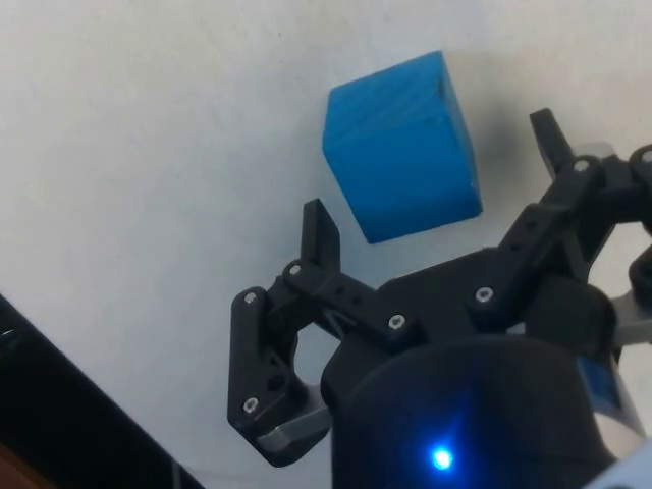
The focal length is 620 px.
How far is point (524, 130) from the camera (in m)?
0.269
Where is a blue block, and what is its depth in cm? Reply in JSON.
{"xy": [403, 146], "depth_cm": 22.0}
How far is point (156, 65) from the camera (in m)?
0.266
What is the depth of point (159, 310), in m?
0.369
